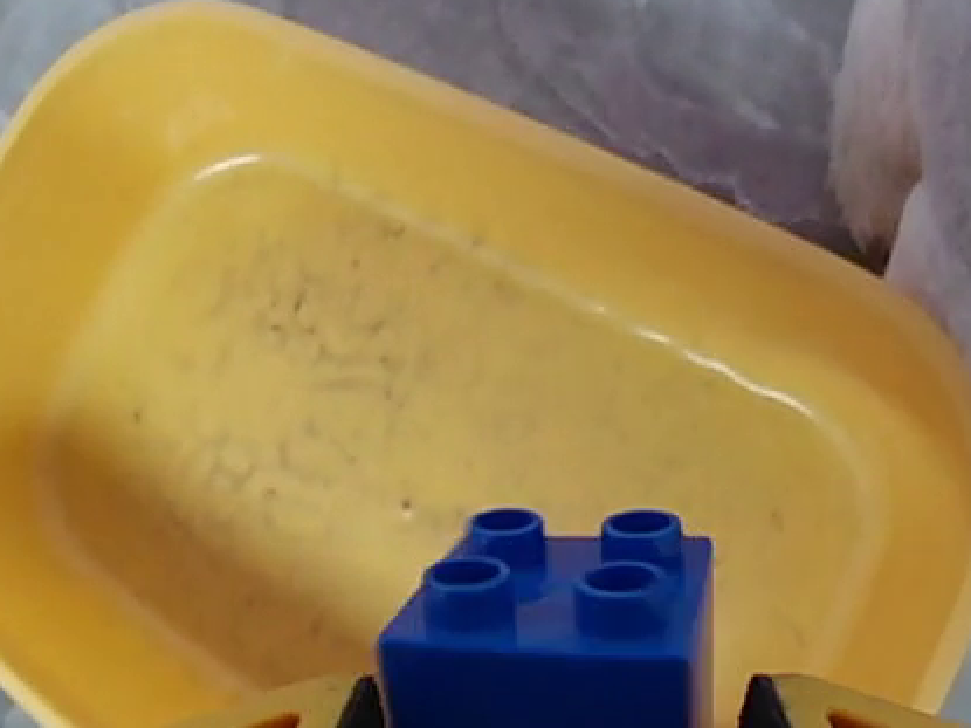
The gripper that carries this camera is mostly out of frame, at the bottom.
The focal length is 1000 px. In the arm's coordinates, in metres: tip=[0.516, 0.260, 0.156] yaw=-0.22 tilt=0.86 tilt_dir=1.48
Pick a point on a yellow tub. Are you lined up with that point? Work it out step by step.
Yellow tub: pixel (295, 331)
Where the gripper would land, going straight down: (576, 720)
Gap right in the image ~ -0.092 m
Gap up in the image ~ 0.081 m
Image right, in the arm's axes = (cos(yaw), sin(yaw)) = (cos(-0.22), sin(-0.22)) = (0.976, -0.218)
Image up, in the arm's axes = (-sin(yaw), cos(yaw)) = (0.218, 0.976)
Move = gap right * image right + gap up * image up = -0.092 * (0.976, -0.218) + 0.081 * (0.218, 0.976) = (-0.072, 0.099) m
Target = tip + move = (0.516, 0.260) + (-0.072, 0.099) = (0.444, 0.359) m
Length of the move = sqrt((-0.072)**2 + 0.099**2) = 0.122 m
Lined up (within 0.02 m)? 0.122 >= 0.02, so no
